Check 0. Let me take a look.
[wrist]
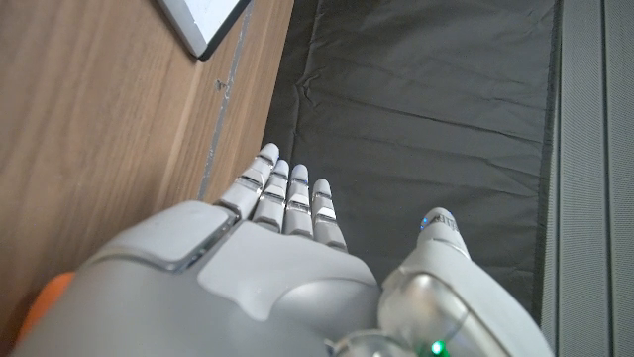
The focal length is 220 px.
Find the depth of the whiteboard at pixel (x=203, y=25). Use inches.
about 8.0 in
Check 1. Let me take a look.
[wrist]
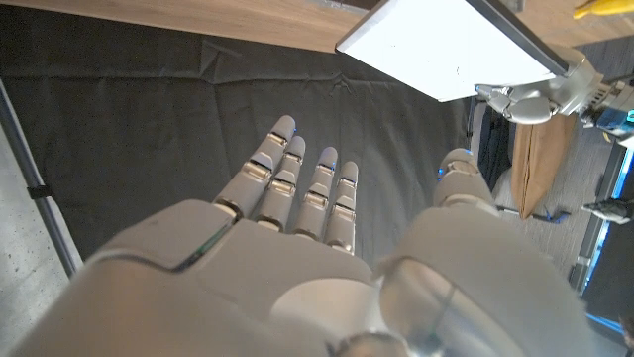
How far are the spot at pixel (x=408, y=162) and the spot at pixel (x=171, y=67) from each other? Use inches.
about 34.8 in
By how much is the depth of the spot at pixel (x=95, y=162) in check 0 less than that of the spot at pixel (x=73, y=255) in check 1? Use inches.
15.7 in
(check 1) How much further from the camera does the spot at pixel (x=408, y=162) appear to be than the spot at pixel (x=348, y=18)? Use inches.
about 19.9 in
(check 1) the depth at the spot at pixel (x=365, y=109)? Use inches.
about 31.8 in
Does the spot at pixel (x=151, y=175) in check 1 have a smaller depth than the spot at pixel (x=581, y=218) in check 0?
yes
